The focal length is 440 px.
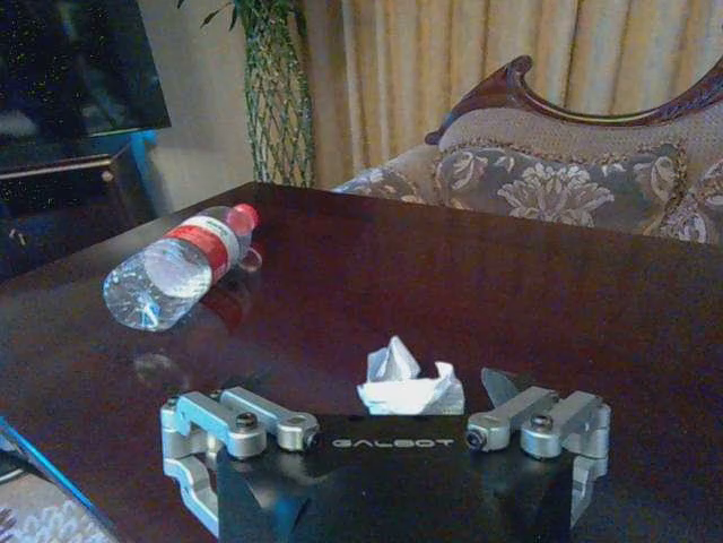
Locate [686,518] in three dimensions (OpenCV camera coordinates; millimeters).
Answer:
(149, 111, 199)

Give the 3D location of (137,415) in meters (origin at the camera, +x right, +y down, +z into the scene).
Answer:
(-0.143, 0.092, 0.285)

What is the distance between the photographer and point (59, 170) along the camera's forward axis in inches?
75.75

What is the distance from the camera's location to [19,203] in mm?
1897

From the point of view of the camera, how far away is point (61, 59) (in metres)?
1.867

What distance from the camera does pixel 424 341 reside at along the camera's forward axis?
12.96 inches

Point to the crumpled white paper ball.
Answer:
(409, 384)

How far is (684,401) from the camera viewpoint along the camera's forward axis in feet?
0.845

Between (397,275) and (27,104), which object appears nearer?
(397,275)

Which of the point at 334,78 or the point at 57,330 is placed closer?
the point at 57,330

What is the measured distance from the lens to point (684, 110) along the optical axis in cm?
128.5

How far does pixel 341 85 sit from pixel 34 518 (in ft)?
7.472

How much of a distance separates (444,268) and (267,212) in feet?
0.928

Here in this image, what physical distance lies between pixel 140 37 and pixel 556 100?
185.1 centimetres

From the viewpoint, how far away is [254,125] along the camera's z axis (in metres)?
2.036

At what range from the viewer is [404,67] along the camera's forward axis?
2237mm

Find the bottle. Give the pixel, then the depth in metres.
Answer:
(180,266), 0.353 metres

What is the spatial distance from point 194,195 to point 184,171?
14.7 cm
